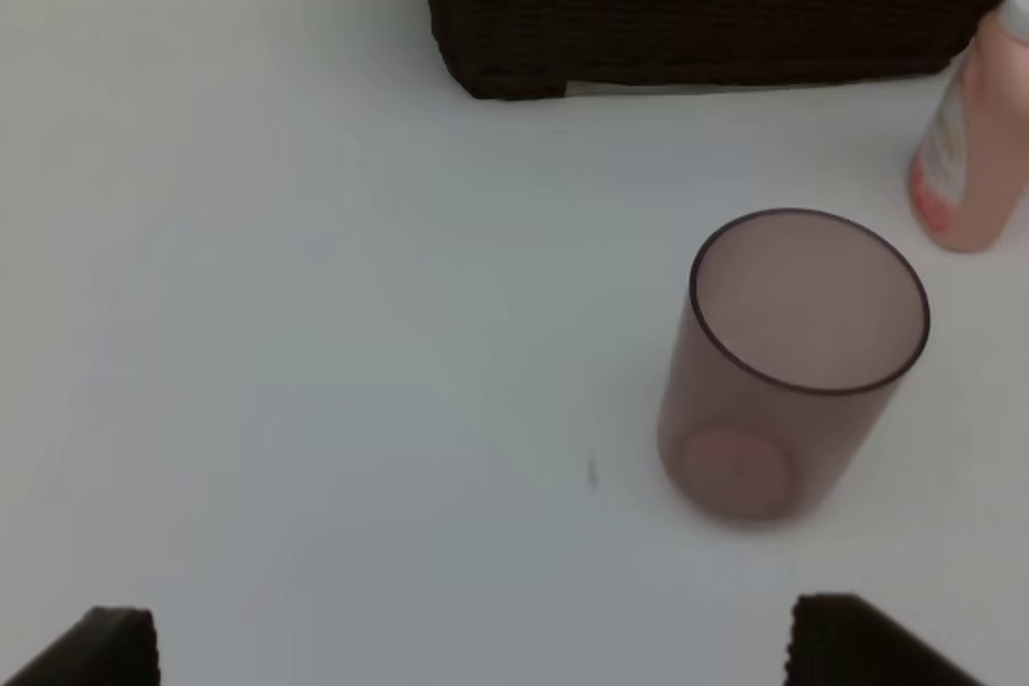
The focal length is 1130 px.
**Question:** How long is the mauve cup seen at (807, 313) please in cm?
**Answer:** Roughly 10.4cm

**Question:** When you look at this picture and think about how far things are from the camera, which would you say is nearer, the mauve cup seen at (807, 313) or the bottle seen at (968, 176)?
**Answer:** The mauve cup

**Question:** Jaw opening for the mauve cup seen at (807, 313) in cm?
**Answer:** Roughly 6.3cm

